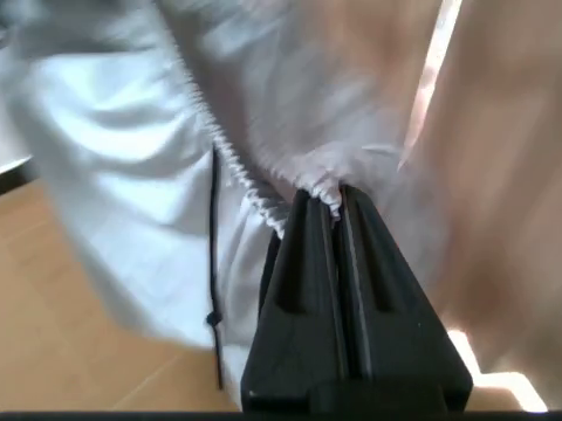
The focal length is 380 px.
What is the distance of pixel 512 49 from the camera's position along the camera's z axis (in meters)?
0.58

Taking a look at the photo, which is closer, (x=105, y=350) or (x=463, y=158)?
(x=463, y=158)

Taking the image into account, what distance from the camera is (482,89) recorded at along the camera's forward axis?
64.8cm

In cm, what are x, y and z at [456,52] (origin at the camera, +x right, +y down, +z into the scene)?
(30.2, -27.5, 63.8)

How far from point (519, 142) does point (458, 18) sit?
248 mm

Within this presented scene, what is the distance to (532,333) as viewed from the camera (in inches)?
38.02

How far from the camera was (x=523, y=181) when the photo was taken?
71.1 centimetres

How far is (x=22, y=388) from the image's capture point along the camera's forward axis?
1.07m

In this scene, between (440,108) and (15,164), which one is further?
(15,164)

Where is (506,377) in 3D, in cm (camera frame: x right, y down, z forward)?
(60.9, 45.2, 98.7)

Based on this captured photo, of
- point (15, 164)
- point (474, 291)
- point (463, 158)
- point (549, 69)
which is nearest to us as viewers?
point (549, 69)

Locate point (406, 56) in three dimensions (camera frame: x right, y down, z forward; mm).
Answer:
(236, -290, 700)

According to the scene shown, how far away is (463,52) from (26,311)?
1393 millimetres

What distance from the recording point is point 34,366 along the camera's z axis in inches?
43.85

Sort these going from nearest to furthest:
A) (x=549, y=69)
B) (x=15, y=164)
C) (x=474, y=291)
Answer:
(x=549, y=69)
(x=474, y=291)
(x=15, y=164)

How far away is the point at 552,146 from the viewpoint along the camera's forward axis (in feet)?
2.09

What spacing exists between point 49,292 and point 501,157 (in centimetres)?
135.3

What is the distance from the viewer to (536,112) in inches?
24.29

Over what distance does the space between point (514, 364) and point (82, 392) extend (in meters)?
1.19

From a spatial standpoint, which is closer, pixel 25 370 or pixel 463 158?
pixel 463 158

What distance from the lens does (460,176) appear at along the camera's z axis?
2.593 ft

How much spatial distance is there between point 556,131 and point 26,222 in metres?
1.66

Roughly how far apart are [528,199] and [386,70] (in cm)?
38.3
